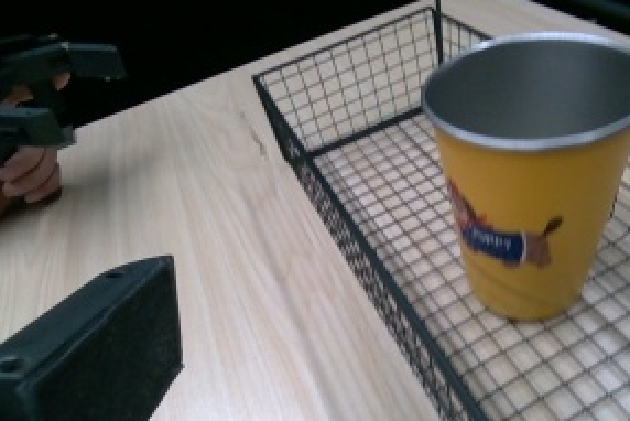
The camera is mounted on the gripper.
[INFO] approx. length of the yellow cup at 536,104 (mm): 118
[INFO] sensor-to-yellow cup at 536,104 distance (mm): 228
